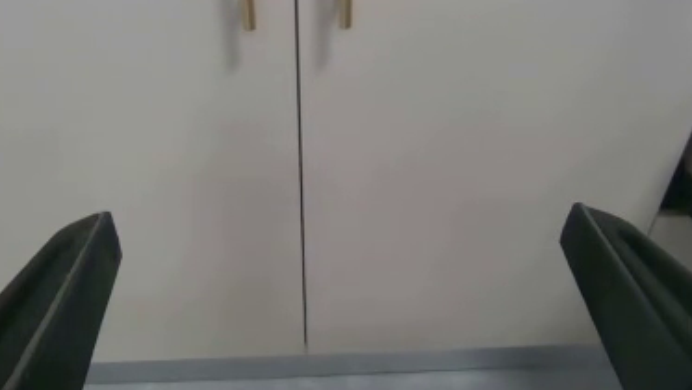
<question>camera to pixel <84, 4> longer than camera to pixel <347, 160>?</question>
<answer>No</answer>
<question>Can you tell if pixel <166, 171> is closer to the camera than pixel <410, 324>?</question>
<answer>Yes</answer>
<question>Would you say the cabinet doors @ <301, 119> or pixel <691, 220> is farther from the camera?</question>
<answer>Pixel <691, 220></answer>
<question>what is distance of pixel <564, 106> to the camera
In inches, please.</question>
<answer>Around 24.3 inches</answer>
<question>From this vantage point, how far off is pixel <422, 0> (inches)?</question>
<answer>Around 21.3 inches</answer>
